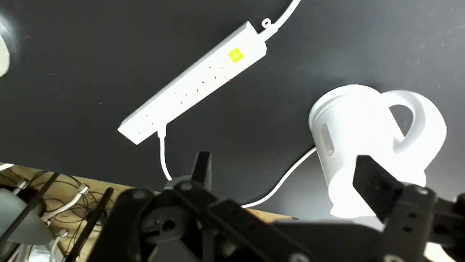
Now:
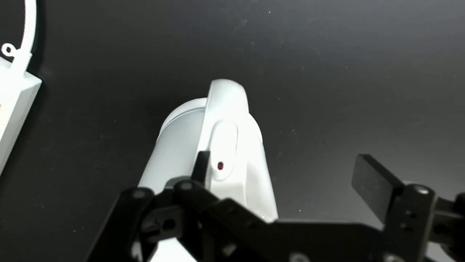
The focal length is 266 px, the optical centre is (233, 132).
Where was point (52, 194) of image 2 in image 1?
[221, 117]
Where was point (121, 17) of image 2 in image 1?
[345, 20]
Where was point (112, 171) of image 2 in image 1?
[271, 114]
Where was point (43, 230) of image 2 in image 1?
[199, 138]
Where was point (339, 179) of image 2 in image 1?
hidden
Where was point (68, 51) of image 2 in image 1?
[295, 31]
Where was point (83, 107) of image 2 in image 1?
[280, 68]
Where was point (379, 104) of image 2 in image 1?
out of view
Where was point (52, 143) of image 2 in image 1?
[244, 85]
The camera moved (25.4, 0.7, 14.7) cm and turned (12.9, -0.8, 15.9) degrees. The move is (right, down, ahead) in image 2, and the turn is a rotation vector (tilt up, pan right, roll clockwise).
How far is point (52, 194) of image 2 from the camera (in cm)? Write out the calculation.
Same point in image 1: (221, 117)
Lens distortion: small
Without the rotation = (221, 117) rotated by (-12.9, 0.8, -15.9) degrees = (229, 180)
Shift in x = 229 - 52 = 177 px
Pixels from centre = 229 - 233 = -4 px
Depth = (focal length * move right - pixels from centre * move ahead) / shift = (266 * 25.4 - (-4) * 14.7) / 177 = (6756.4 - (-58.8)) / 177 = 6815.2 / 177 = 38.5 cm
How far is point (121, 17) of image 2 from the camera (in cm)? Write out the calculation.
Same point in image 1: (345, 20)
Lens distortion: small
Without the rotation = (345, 20) rotated by (-12.9, 0.8, -15.9) degrees = (316, 60)
Shift in x = 316 - 121 = 195 px
Pixels from centre = 316 - 233 = 83 px
Depth = (focal length * move right - pixels from centre * move ahead) / shift = (266 * 25.4 - 83 * 14.7) / 195 = (6756.4 - 1220.1) / 195 = 5536.3 / 195 = 28.4 cm
